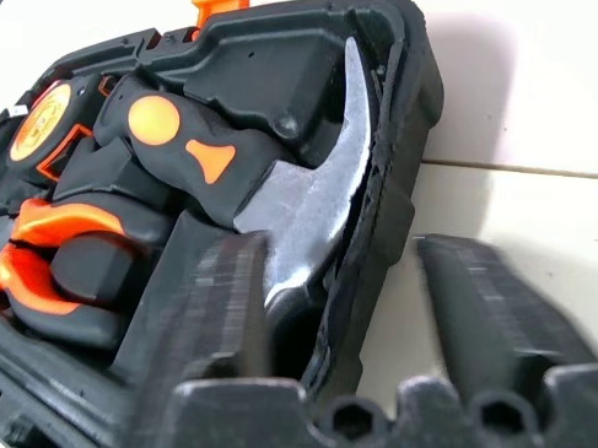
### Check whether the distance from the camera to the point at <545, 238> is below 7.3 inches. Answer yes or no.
yes

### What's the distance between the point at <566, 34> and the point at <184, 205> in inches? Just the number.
5.6

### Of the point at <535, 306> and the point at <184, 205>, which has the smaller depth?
point at <535, 306>

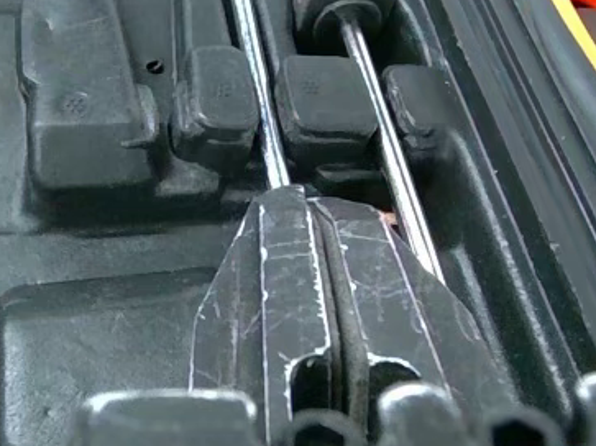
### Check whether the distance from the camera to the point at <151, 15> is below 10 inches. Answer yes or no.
yes

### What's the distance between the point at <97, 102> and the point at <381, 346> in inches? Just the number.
3.1

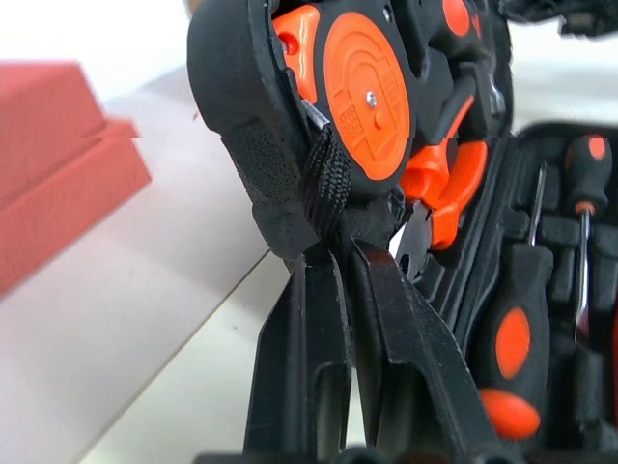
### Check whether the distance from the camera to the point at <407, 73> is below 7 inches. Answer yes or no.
yes

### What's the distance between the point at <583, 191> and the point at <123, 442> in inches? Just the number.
10.3

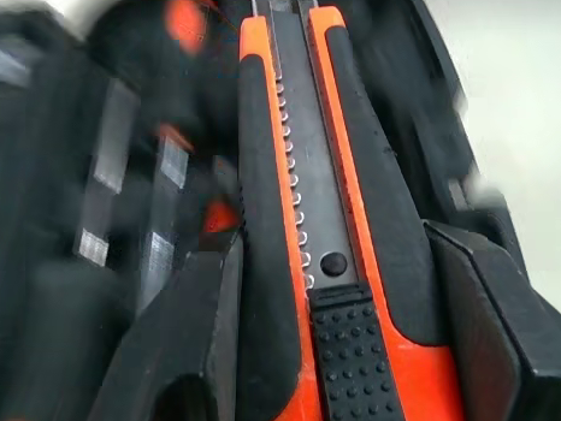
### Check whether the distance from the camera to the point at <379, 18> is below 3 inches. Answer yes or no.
no

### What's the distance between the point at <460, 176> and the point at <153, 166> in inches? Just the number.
3.7

